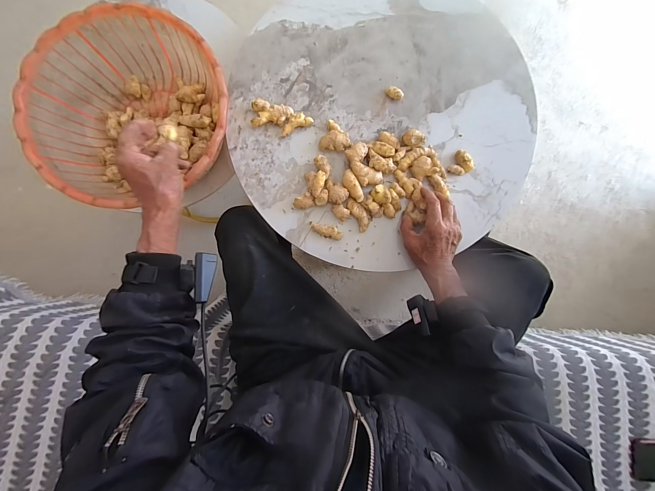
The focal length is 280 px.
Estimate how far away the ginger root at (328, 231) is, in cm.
50.5
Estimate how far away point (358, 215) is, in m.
0.493
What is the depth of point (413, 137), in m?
0.492
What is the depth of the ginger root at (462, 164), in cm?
50.8
